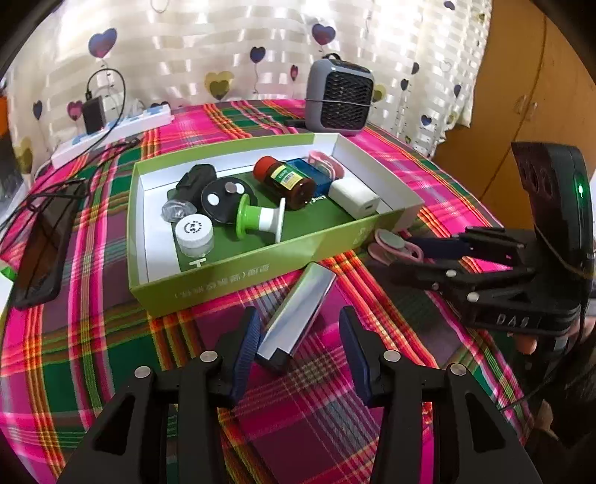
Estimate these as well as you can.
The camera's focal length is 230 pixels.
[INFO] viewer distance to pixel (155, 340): 4.4 inches
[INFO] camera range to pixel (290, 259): 5.6 inches
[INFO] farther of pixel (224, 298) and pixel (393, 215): pixel (393, 215)
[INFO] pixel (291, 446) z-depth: 3.4 inches
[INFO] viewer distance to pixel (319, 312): 5.7 inches
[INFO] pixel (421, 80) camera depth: 23.5 inches
